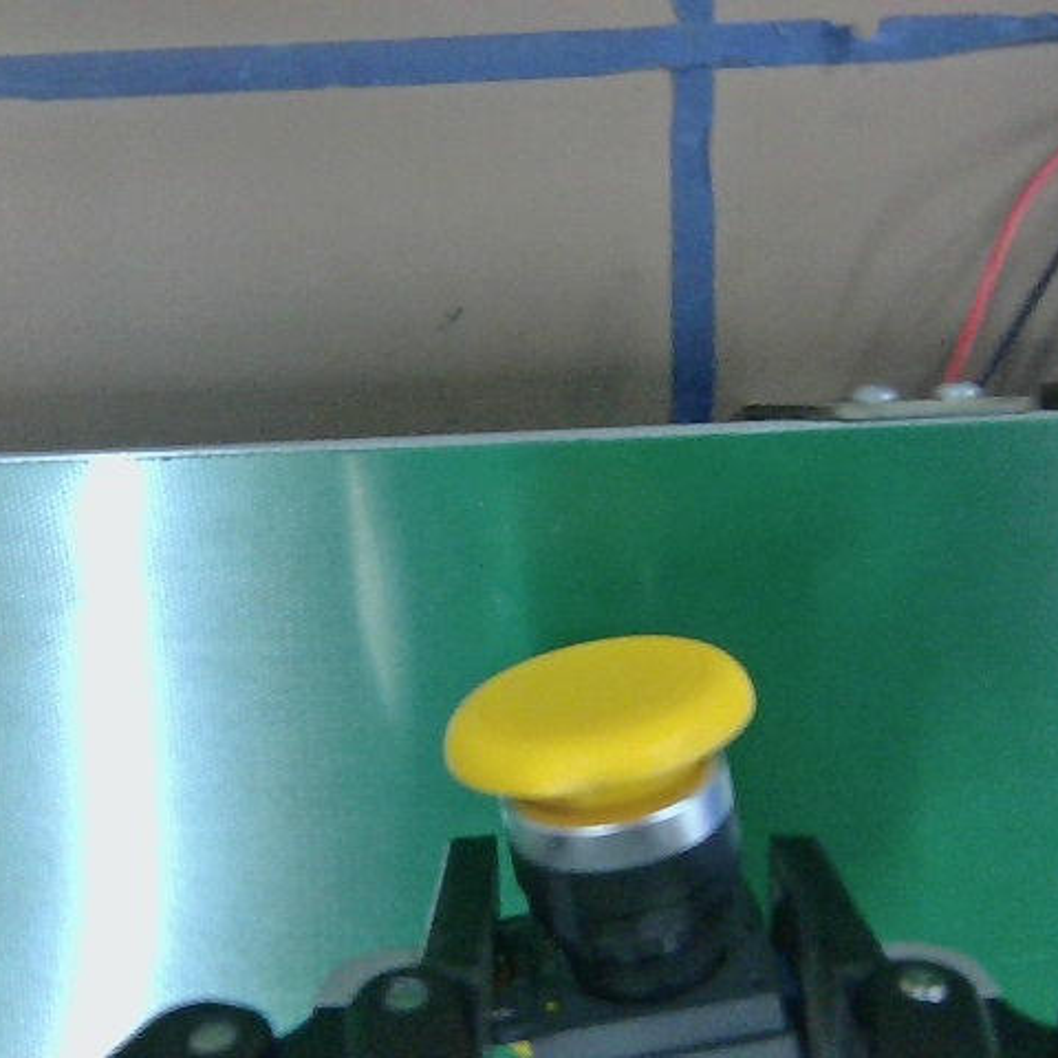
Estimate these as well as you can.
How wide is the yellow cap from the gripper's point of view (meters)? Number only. 0.041
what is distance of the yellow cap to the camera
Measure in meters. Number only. 0.130
